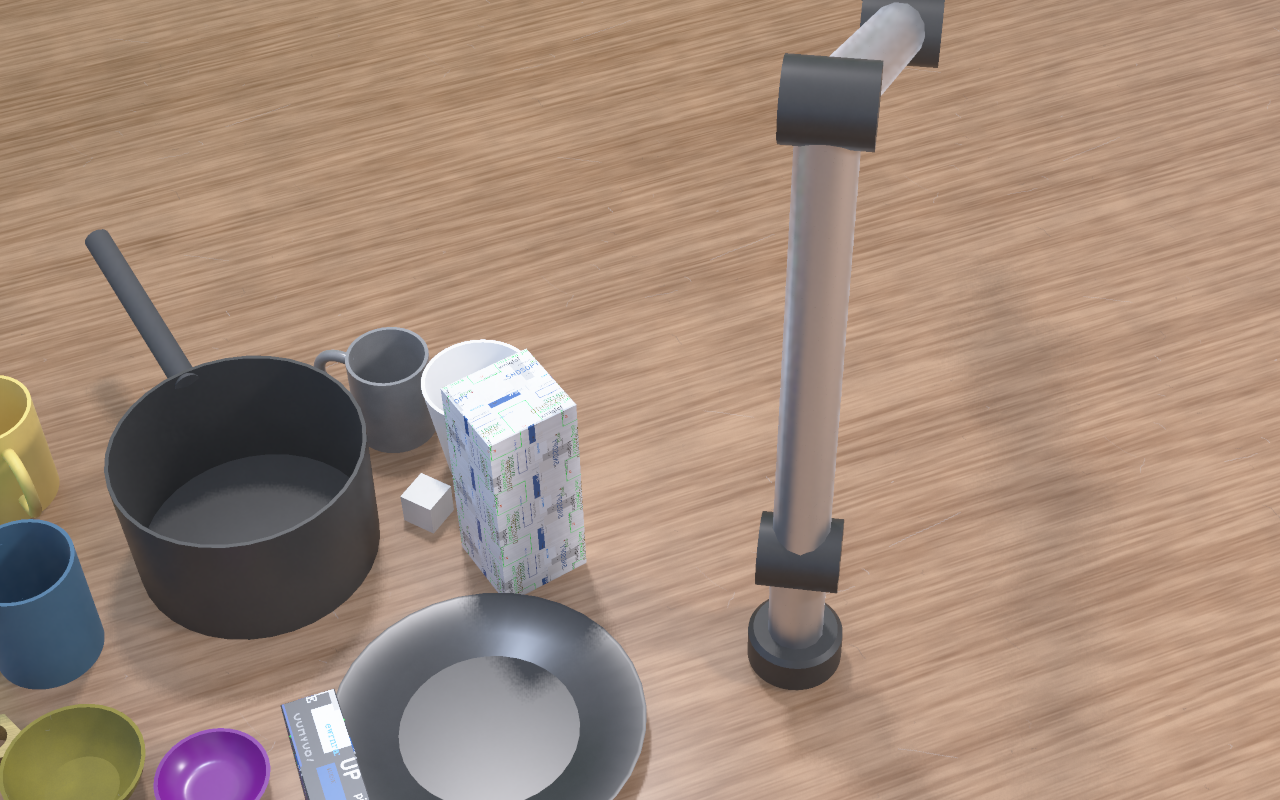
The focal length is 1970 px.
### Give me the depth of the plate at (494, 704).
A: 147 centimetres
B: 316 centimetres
A

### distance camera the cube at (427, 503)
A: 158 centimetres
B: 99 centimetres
A

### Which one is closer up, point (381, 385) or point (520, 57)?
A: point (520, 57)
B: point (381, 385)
B

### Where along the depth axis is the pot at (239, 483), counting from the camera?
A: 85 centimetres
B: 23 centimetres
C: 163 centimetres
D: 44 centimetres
C

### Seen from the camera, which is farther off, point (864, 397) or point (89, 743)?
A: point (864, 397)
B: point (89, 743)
A

